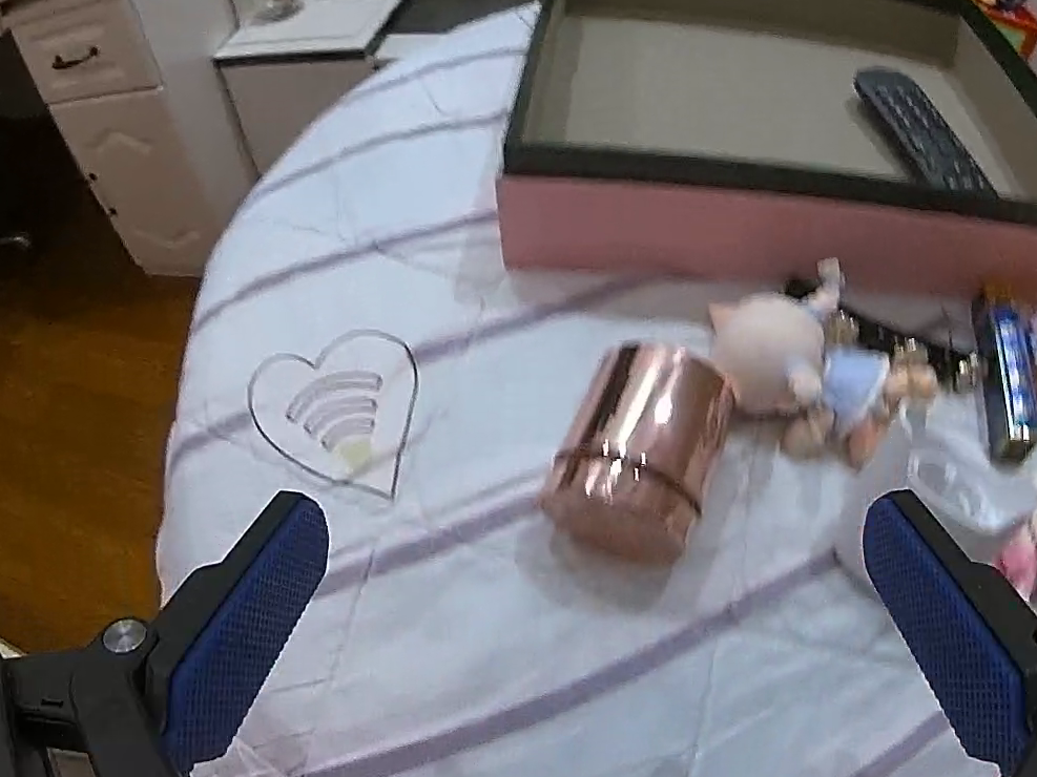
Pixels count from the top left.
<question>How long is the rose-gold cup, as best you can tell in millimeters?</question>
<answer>63 mm</answer>
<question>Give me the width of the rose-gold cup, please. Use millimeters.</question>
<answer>40 mm</answer>
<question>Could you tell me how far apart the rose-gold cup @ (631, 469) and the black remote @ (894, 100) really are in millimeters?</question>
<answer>268 mm</answer>
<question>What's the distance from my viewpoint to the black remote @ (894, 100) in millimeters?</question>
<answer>315 mm</answer>
